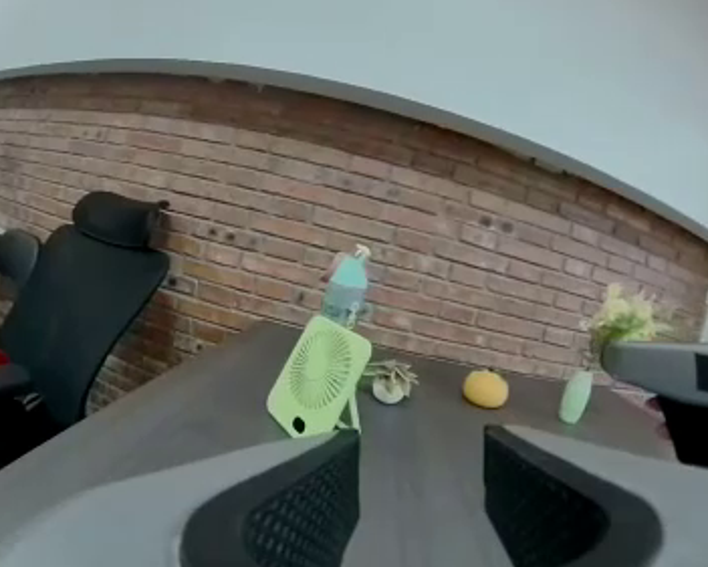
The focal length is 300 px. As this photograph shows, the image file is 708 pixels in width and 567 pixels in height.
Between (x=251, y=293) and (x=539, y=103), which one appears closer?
(x=539, y=103)

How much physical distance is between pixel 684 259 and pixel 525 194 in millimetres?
788

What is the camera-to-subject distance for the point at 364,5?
69.1 cm

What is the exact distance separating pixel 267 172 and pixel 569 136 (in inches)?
34.95

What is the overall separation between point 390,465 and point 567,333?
812mm

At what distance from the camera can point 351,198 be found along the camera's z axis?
34.48 inches

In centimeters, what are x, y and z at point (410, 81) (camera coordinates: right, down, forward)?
(12.6, -52.8, 70.0)

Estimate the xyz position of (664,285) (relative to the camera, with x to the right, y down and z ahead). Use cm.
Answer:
(116.2, 1.2, 78.3)

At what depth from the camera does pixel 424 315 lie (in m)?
0.88

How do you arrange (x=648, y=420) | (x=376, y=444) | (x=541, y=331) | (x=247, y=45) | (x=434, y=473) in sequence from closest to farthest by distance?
1. (x=434, y=473)
2. (x=376, y=444)
3. (x=648, y=420)
4. (x=247, y=45)
5. (x=541, y=331)

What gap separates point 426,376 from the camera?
0.72 m

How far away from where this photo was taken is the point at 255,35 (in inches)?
28.78

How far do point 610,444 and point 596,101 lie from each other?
3.101 ft

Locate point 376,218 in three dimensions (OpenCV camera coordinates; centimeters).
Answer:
(6.1, -18.7, 87.4)

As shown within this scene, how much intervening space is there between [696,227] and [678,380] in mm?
1202

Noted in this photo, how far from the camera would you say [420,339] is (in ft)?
2.92

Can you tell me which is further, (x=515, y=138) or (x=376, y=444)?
(x=515, y=138)

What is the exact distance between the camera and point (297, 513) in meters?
0.08

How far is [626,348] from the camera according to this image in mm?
136

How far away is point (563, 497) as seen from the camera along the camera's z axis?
58 mm

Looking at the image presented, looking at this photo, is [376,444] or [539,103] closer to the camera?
[376,444]

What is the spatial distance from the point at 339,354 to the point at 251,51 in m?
0.85

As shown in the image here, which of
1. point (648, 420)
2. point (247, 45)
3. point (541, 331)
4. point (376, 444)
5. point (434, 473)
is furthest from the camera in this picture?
point (541, 331)
